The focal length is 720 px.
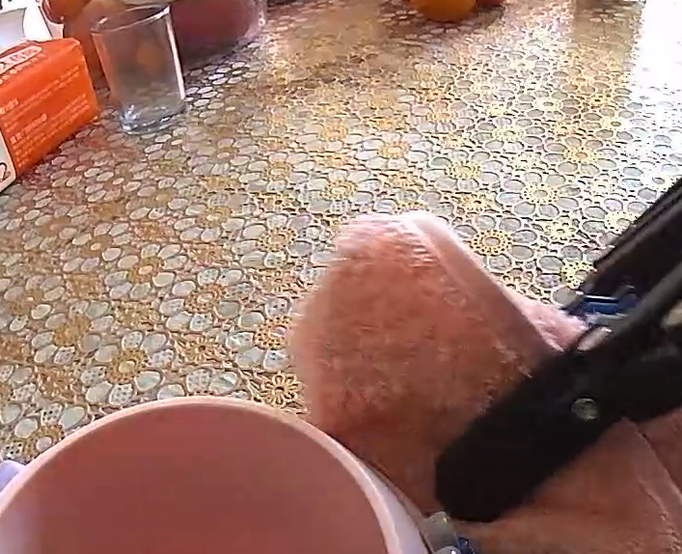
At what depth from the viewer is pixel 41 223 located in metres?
0.42

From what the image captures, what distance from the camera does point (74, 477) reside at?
0.453 ft

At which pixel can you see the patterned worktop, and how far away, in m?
(340, 161), 0.416 m

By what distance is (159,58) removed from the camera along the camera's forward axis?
0.47 metres

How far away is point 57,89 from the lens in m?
0.48

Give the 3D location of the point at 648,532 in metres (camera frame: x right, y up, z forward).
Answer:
(0.062, -0.050, 0.129)

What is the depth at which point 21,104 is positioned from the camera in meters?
0.45

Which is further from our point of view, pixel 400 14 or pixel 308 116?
pixel 400 14

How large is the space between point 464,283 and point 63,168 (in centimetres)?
40.4

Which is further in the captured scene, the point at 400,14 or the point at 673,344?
the point at 400,14

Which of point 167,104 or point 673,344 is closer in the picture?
point 673,344

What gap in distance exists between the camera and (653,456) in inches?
5.18

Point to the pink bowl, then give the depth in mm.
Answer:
[166, 509], 147 mm

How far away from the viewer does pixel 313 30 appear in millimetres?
604

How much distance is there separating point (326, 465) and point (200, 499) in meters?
0.03

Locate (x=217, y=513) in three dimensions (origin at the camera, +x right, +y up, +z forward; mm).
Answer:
(-27, -50, 148)

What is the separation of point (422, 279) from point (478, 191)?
243 millimetres

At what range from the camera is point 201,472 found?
0.480 ft
